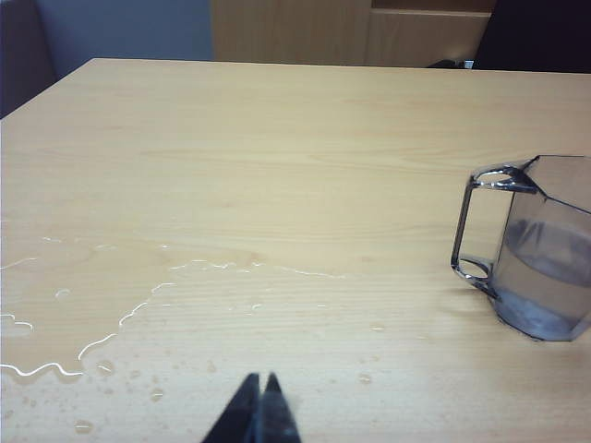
(1) What's the camera's distance to pixel (219, 396)? Report lengths in millimeters. Return JSON.
Solution: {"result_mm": 238}
(2) What's the camera's distance to pixel (150, 121)? Report lengths in millimeters. Return JSON.
Solution: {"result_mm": 569}
(3) What's the camera's distance to pixel (253, 27)? Report lengths in millimeters. Return JSON.
Solution: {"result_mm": 1354}
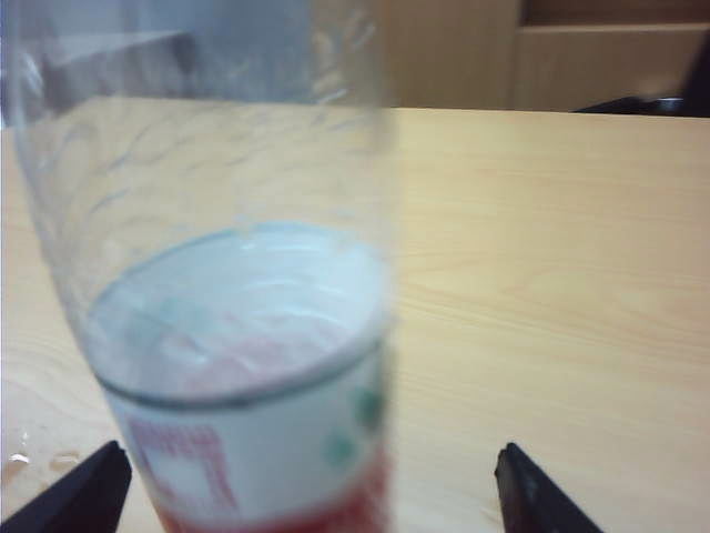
(4) What's the camera's distance to pixel (689, 60)? Report lengths in millimeters. Return JSON.
Solution: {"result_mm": 1060}
(5) What's the camera's distance to pixel (517, 238)? Report lengths in millimeters. Return JSON.
Solution: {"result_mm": 371}
(6) What's the camera's distance to pixel (544, 213)? Report lengths in millimeters. Return JSON.
Solution: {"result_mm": 401}
